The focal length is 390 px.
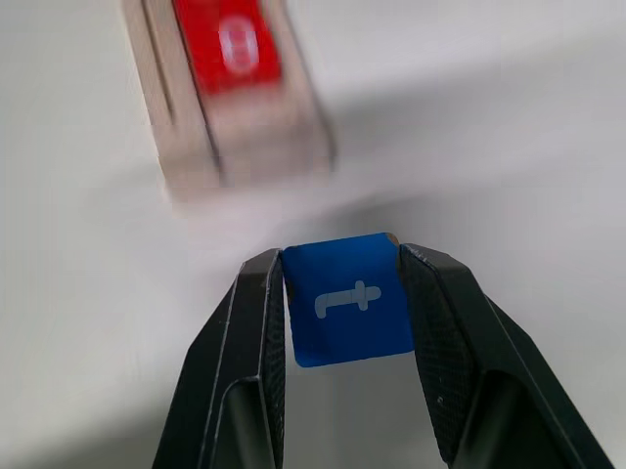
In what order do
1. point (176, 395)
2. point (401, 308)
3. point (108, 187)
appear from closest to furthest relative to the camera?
point (176, 395), point (401, 308), point (108, 187)

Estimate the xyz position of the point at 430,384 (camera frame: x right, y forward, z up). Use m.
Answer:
(0.025, 0.077, -0.030)

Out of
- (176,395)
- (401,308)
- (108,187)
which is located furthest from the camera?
(108,187)

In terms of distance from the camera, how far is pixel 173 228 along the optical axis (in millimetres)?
141

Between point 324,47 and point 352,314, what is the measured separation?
11.8 cm

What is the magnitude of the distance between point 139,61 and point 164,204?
61 mm

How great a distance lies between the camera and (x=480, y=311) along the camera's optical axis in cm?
6.7

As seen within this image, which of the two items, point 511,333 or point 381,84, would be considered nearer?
point 511,333

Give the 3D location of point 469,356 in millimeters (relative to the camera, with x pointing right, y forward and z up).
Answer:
(26, 61, -19)

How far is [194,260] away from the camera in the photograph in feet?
0.456

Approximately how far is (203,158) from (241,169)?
0.047 ft

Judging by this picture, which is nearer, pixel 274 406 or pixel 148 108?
pixel 274 406

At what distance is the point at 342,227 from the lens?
0.147m

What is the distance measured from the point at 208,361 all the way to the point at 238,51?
0.132m

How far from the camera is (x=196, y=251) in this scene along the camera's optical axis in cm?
14.0

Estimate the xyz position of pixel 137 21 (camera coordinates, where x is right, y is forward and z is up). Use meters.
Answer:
(-0.069, 0.154, 0.086)

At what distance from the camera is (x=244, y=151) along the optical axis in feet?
0.482

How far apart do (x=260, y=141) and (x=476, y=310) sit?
0.349 feet

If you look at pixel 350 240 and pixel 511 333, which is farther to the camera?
pixel 350 240

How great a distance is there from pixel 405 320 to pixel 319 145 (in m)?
0.080

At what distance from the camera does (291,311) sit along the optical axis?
0.333ft

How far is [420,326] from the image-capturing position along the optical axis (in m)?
0.083

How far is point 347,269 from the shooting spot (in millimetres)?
101
